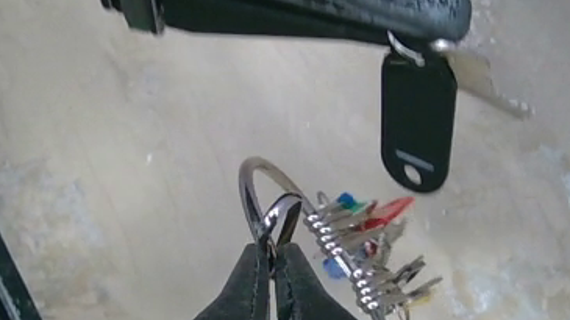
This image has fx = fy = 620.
In reality, the black tag at 419,94 is 1.9 cm wide.
The distance between the lens and the black tag at 419,94 is 15.8 cm.
